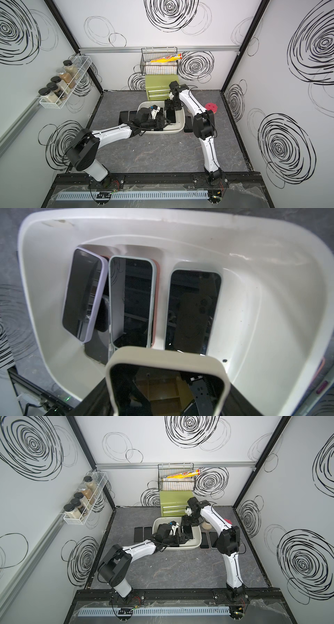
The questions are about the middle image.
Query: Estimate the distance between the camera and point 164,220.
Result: The z-distance from the camera to point 164,220 is 9.7cm.
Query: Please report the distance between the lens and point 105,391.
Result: Point 105,391 appears at a camera distance of 7.5cm.
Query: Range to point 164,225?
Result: The distance from the camera to point 164,225 is 10.7cm.
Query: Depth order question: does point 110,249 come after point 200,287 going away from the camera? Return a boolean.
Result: True
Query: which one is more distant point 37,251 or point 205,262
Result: Between point 37,251 and point 205,262, the one lying at greater depth is point 37,251.
